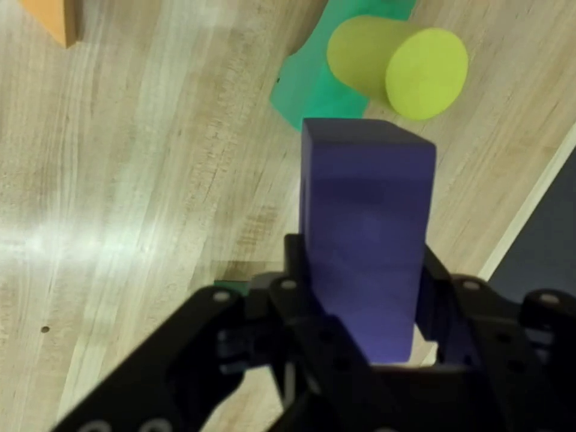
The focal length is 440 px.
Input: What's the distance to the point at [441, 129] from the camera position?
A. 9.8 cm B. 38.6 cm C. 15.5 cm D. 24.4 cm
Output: B.
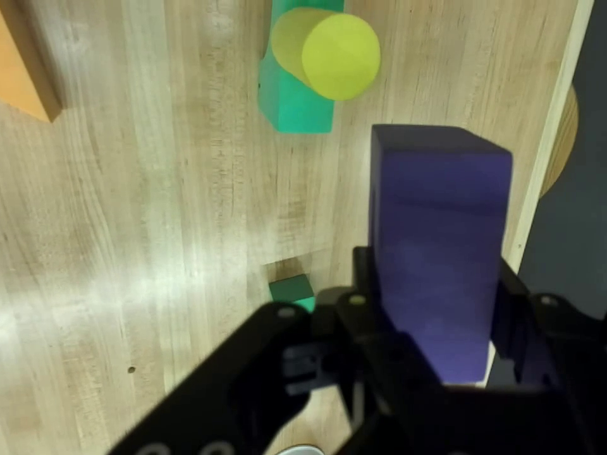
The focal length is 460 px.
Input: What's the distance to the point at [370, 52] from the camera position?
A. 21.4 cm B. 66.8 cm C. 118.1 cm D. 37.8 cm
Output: A.
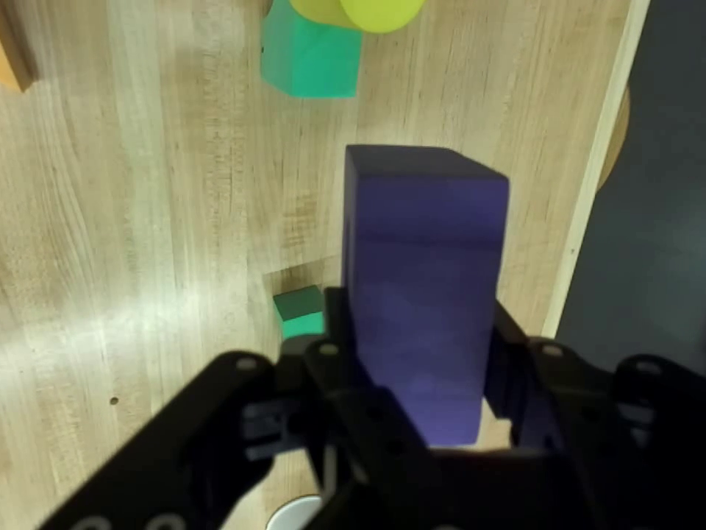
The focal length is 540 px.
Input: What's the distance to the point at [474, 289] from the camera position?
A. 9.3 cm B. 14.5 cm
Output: B.
